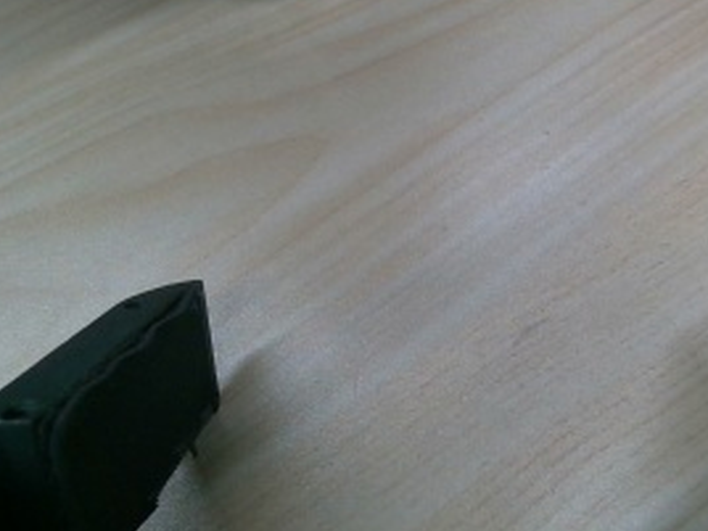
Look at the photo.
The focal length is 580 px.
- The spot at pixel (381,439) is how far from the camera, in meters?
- It's roughly 0.096 m from the lens.
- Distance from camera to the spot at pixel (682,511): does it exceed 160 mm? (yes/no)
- No
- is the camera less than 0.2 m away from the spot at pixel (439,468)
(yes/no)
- Yes
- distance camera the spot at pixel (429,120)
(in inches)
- The spot at pixel (429,120) sits about 4.9 in away.
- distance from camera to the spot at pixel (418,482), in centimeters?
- Around 9.2 cm.
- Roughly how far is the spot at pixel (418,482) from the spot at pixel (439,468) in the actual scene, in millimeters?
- Estimated: 4 mm.
